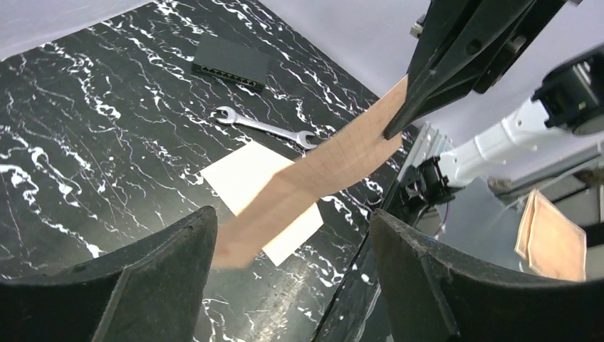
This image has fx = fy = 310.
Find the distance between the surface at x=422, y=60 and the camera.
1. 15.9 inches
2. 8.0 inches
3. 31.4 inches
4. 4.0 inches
2
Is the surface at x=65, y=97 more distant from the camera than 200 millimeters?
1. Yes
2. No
1
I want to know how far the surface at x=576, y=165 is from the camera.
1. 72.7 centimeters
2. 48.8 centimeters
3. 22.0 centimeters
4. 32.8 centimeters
1
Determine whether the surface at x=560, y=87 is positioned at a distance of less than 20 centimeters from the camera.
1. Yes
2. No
2
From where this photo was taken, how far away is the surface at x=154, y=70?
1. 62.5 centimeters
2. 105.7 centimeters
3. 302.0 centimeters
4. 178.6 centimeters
1
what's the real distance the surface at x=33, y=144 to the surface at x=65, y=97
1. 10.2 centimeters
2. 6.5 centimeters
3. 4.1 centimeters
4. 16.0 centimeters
1
